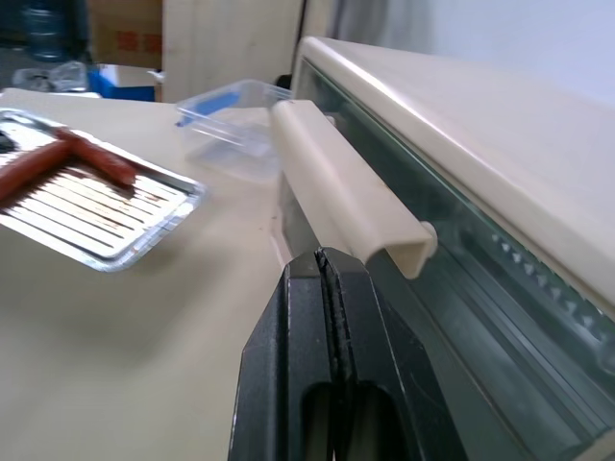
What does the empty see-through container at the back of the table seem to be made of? It seems to be made of clear plastic.
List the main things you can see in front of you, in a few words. Sausages, metal tray, clear plastic container, cream-coloured appliance with glass door, table
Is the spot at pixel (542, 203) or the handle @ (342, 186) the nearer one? spot at pixel (542, 203)
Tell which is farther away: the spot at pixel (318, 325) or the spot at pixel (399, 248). spot at pixel (399, 248)
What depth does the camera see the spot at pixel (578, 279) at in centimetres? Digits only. 10.2
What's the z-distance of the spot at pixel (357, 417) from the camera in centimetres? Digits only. 6.1
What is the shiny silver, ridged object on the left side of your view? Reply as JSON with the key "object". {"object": "metal tray"}
